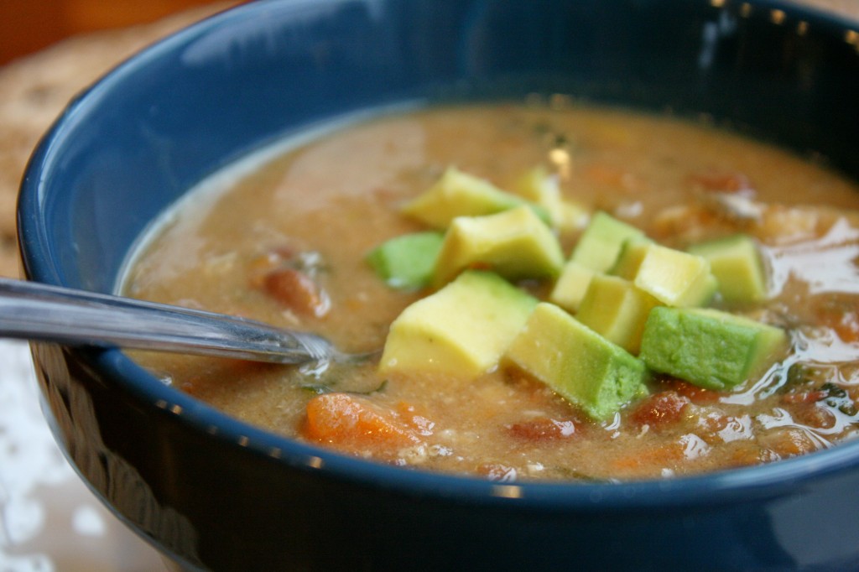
Give the true size of the green avocado cube seen at (458,327) along its longest axis. Give it in centimetres. Just the number.
=> 2.4
Can you estimate how far the green avocado cube seen at (458,327) is from the orange carrot piece seen at (356,424) in centimetres? Just the number.
=> 2.5
